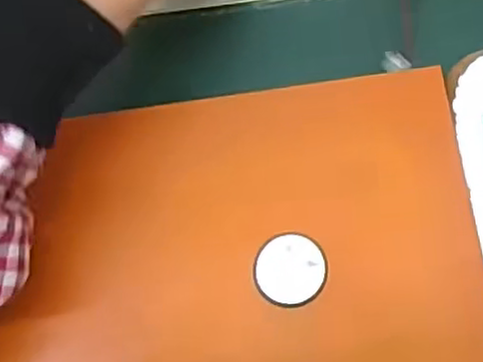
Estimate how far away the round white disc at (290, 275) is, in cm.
28.1
